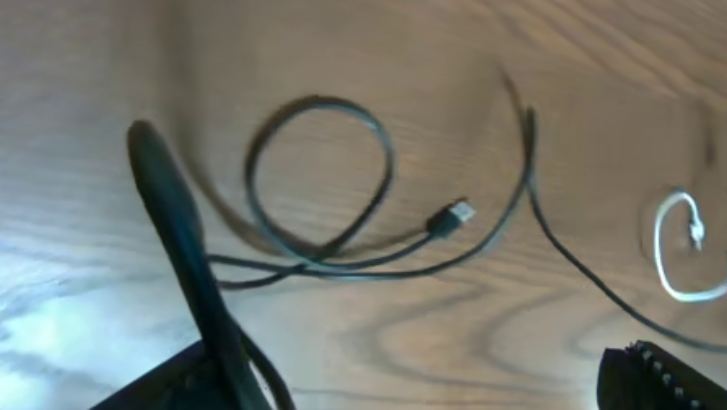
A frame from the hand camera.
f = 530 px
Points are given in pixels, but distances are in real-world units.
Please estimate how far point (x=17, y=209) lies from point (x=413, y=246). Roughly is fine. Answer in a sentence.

The actual distance between point (x=17, y=209) and point (x=413, y=246) is close to 8 inches.

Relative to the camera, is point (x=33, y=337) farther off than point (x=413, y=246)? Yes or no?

no

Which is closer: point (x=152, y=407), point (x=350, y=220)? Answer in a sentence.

Between point (x=152, y=407) and point (x=350, y=220), the one closer to the camera is point (x=152, y=407).

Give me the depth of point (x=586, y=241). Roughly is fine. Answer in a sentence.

From the viewpoint of this photo, point (x=586, y=241) is 16 inches away.

